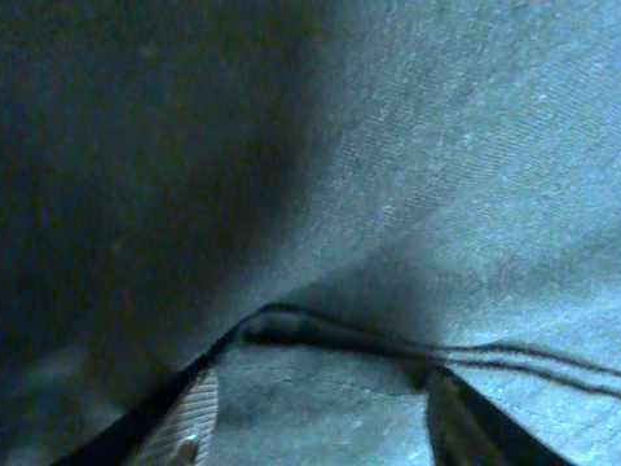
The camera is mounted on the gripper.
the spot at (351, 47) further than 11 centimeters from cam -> no
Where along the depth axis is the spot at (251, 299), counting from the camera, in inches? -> Somewhere near 3.5 inches.
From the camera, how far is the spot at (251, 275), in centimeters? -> Its depth is about 8.5 centimeters.
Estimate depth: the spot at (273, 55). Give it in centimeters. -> Roughly 6.6 centimeters.
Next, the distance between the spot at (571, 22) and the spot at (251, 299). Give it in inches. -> Around 3.1 inches, point to point.
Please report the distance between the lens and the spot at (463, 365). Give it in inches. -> Roughly 4.2 inches.
